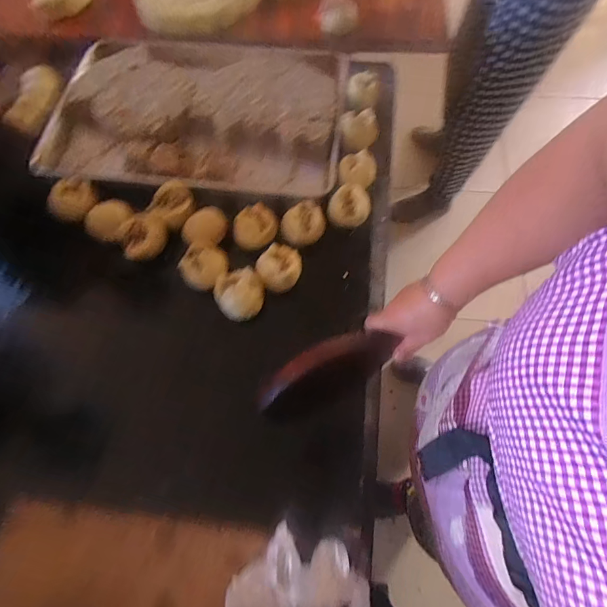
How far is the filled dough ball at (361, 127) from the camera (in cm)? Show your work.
Edge pixels: (353, 111), (353, 152)
Actual size: about 8.6 cm
Size in pixels = 152 - 111 = 41 px
Focal length: about 370 px
Depth = focal length * actual size / size in pixels = 370 * 8.6 / 41 = 77.6 cm
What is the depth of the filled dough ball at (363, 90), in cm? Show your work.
Edge pixels: (363, 71), (363, 110)
Actual size: about 8.4 cm
Size in pixels = 110 - 71 = 39 px
Depth = focal length * actual size / size in pixels = 370 * 8.4 / 39 = 79.7 cm
